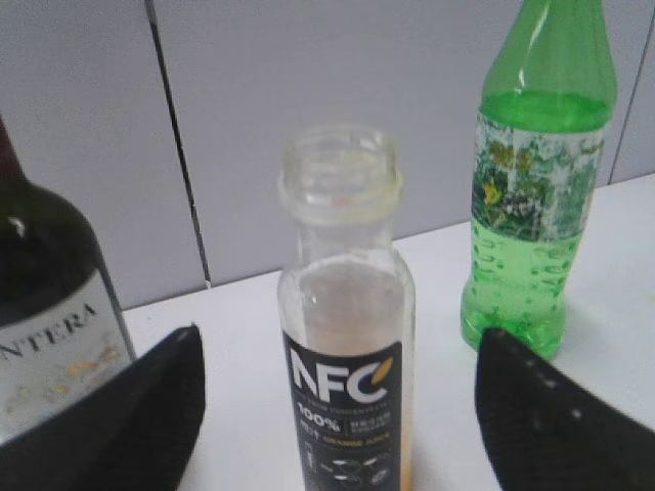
**Question:** How far does the camera sit from the bottle at (346, 338)? Roughly is fine.
**Answer:** 17cm

**Question:** Looking at this photo, what's the depth of the point at (599, 364)? Roughly is fine.
**Answer:** 32cm

**Question:** camera to the point at (418, 130) distance pls
Roughly is fine.
**Answer:** 43cm

**Question:** Please report the distance between the lens and the point at (369, 34). Roughly is fine.
**Answer:** 38cm

**Question:** Estimate depth: the point at (431, 47). Roughly is fine.
**Answer:** 40cm

**Question:** Is the point at (433, 174) at less than 26cm from the camera?
**Answer:** nope

**Question:** From where this photo was taken, how far away is the point at (145, 357)? Roughly is fine.
**Answer:** 10cm

**Question:** From the camera, how far is the point at (444, 141)? Roughly is fine.
**Answer:** 45cm

